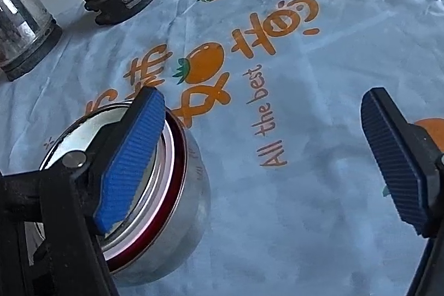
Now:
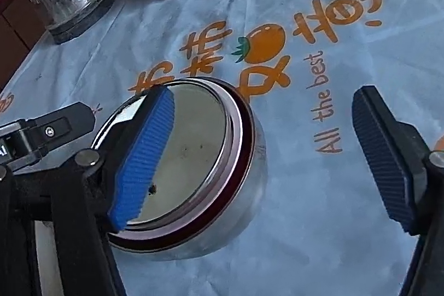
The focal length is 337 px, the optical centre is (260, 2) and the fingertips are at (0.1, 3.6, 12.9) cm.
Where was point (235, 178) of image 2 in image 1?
[168, 201]
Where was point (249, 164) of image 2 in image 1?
[182, 186]
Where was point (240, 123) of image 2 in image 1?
[173, 145]
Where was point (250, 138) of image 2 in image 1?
[182, 160]
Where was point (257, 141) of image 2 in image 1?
[192, 162]
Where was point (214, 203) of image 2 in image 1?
[151, 226]
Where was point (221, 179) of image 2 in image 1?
[154, 202]
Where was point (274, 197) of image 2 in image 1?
[224, 216]
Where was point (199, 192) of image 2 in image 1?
[133, 216]
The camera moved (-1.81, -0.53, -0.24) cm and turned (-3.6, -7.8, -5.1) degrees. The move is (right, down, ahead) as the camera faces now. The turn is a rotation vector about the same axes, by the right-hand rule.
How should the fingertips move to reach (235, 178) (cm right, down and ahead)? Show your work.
In image 1: (168, 201)
Lens distortion: too large to triangulate
Depth by eye ≈ 14.8 cm
Right of the camera ≈ -1.2 cm
Down from the camera ≈ 8.6 cm
Offset = (right, down, depth) - fingertips = (-1.2, 8.6, 14.8) - (0.1, 3.6, 12.9) = (-1.3, 5.0, 1.9) cm
Between the fingers? no
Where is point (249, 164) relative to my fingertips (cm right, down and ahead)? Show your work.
In image 1: (182, 186)
Lens distortion: too large to triangulate
Depth by eye ≈ 15.5 cm
Right of the camera ≈ -0.6 cm
Down from the camera ≈ 8.1 cm
Offset = (right, down, depth) - fingertips = (-0.6, 8.1, 15.5) - (0.1, 3.6, 12.9) = (-0.7, 4.5, 2.6) cm
Between the fingers? no
